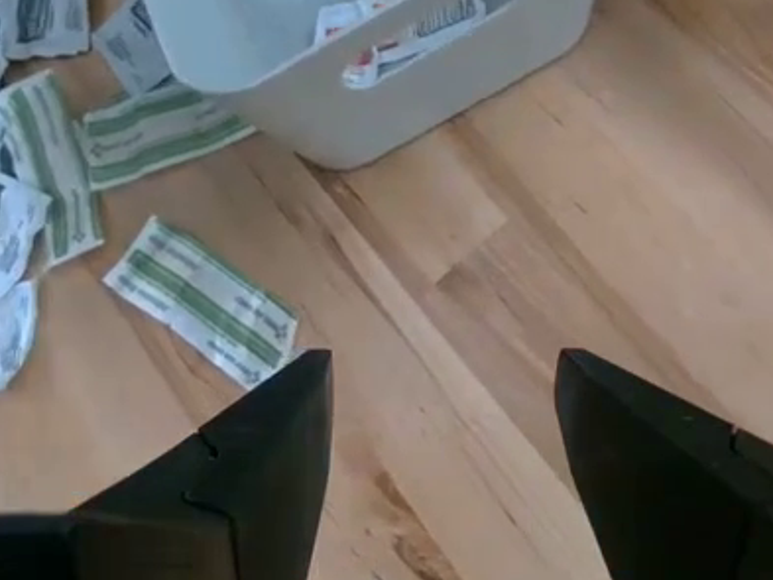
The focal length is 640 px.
Query: If this photo were printed on thin paper and viewed from the front, which side would the narrow green-and-white paper strip packet @ 170,276 be on, right or left?
Result: left
Query: For the narrow green-and-white paper strip packet @ 170,276 to come early in a sideways sweep across the picture, which side should the sweep start on, right or left?
Result: left
